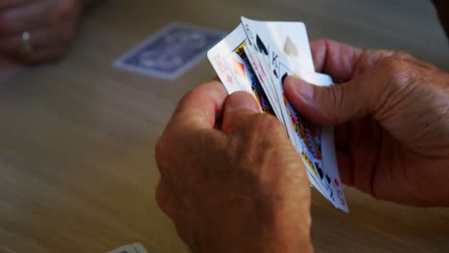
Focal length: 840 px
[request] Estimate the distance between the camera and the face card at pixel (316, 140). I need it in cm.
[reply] 41.3 cm
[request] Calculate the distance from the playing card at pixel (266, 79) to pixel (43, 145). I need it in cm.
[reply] 14.4 cm
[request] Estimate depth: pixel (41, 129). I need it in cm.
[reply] 47.5 cm
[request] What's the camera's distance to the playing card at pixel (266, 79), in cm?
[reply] 38.4 cm
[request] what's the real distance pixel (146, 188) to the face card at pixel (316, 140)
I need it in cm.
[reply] 8.9 cm
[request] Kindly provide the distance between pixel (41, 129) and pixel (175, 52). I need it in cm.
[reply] 11.2 cm
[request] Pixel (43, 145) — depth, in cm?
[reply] 46.1 cm
